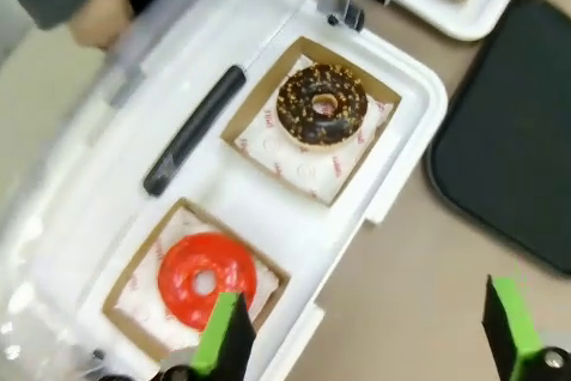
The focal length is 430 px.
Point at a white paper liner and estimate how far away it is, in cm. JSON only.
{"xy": [316, 173], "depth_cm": 44.0}
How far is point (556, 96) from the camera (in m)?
0.511
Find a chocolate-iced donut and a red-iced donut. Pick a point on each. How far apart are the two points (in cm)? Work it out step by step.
Chocolate-iced donut: pixel (327, 86), depth ≈ 44.3 cm
Red-iced donut: pixel (213, 253), depth ≈ 37.8 cm
Gap across the image ≈ 19.0 cm
Depth gap = 44.3 - 37.8 = 6.5 cm
Distance = √(gap across the image² + depth gap²) = √(19.0² + 6.5²) = 20.1 cm
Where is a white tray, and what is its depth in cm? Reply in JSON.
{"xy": [93, 212], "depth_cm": 24.9}
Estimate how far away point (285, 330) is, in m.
0.394
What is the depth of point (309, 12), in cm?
47.5
